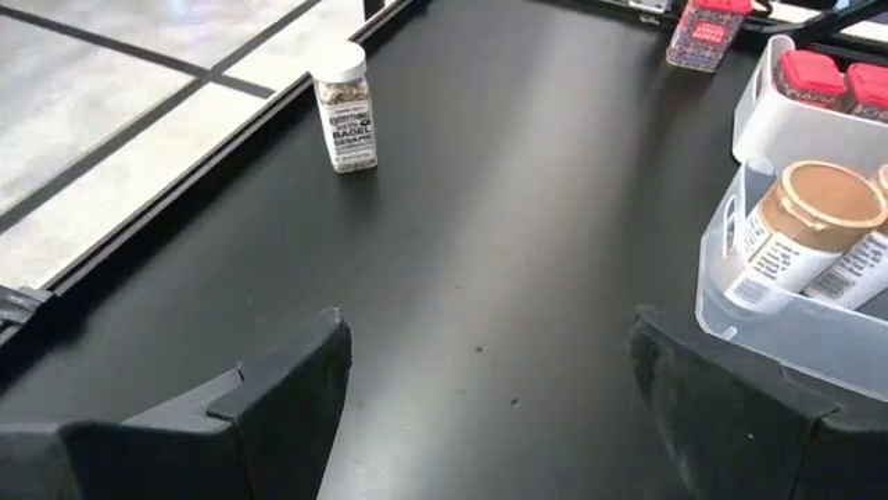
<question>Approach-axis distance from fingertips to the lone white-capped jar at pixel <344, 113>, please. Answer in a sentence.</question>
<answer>The lone white-capped jar at pixel <344, 113> lies ahead of the gripper tips, along the gripper axis, by 11.8 inches.</answer>
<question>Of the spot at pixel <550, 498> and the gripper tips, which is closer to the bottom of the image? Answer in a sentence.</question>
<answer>The spot at pixel <550, 498> is closer to the bottom edge than the gripper tips.</answer>
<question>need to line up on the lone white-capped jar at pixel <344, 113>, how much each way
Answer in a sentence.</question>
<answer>Relative to where the gripper currently aims, the lone white-capped jar at pixel <344, 113> lies 3.9 inches left and 1.5 inches up.</answer>
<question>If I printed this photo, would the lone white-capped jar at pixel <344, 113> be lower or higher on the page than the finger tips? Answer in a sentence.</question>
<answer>The lone white-capped jar at pixel <344, 113> is higher in the photo.</answer>
